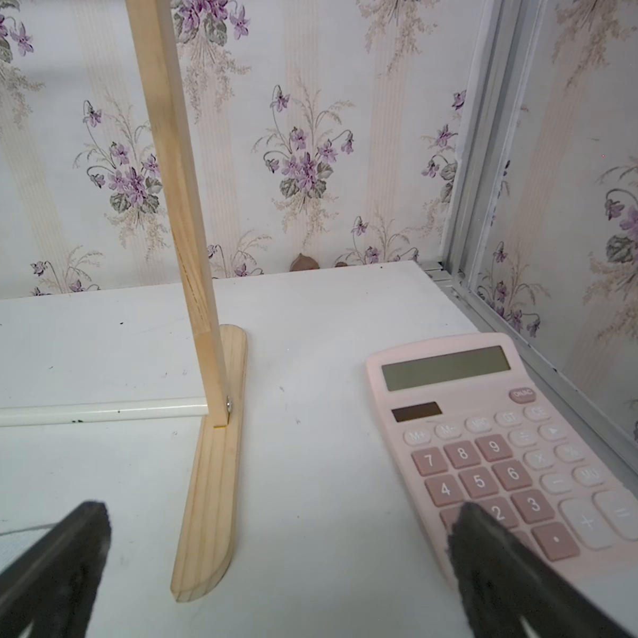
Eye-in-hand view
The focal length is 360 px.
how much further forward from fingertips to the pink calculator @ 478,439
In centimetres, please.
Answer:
about 10.7cm
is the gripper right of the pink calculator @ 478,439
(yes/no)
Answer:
no
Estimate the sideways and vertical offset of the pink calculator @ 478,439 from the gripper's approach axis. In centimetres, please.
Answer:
12.8cm right and 7.6cm down
